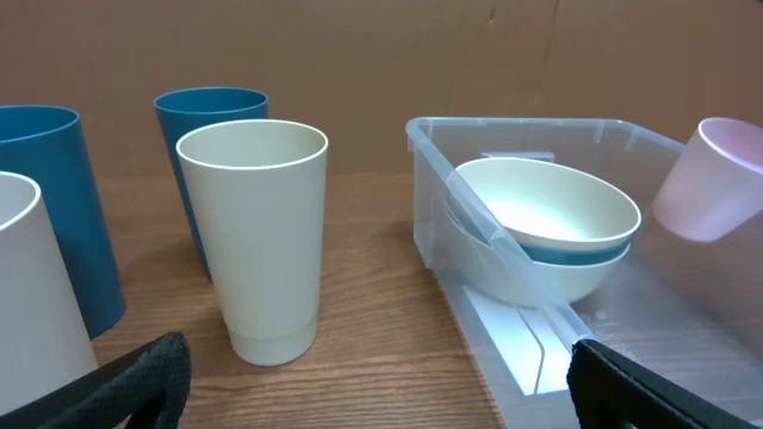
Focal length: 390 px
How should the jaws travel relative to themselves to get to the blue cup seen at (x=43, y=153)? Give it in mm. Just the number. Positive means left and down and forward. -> [+205, -4, +154]
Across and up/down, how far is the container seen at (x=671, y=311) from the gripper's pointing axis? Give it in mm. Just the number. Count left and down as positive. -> [-276, +172]
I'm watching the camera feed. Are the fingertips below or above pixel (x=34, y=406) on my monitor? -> above
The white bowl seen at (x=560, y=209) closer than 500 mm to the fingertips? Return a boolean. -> true
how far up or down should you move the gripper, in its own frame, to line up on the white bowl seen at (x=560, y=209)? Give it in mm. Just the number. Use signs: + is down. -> +104
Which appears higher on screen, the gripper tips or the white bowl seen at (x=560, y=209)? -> the white bowl seen at (x=560, y=209)
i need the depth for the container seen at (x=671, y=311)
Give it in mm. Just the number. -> 367
